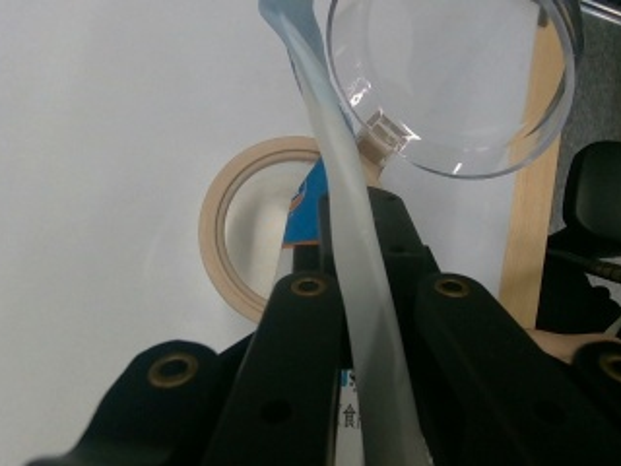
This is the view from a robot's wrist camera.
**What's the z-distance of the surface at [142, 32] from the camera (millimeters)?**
267 millimeters

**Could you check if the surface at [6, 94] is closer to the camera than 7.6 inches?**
nope

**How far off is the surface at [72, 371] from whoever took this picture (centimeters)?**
23.4 centimeters

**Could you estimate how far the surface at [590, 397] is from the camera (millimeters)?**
57 millimeters

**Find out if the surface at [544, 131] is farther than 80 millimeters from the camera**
yep

